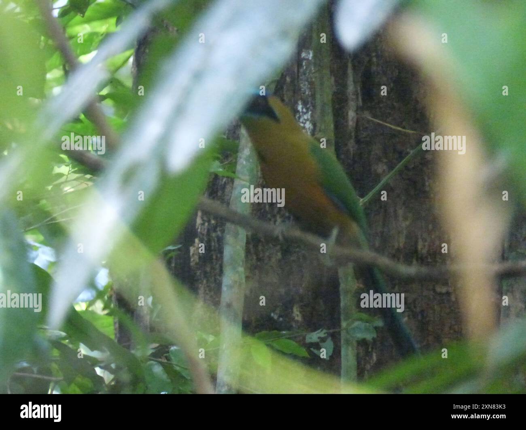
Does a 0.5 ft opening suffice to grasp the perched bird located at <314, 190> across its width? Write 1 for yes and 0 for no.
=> 1
